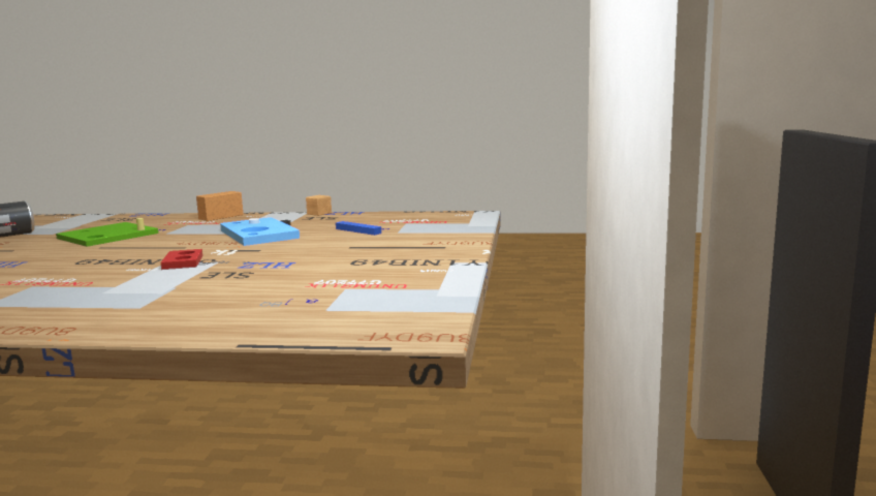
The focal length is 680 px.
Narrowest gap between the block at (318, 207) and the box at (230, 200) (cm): 12 cm
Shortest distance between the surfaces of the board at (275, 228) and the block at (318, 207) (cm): 9 cm
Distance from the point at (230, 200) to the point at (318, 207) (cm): 16 cm
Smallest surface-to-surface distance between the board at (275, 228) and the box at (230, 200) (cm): 11 cm
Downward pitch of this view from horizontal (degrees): 13 degrees
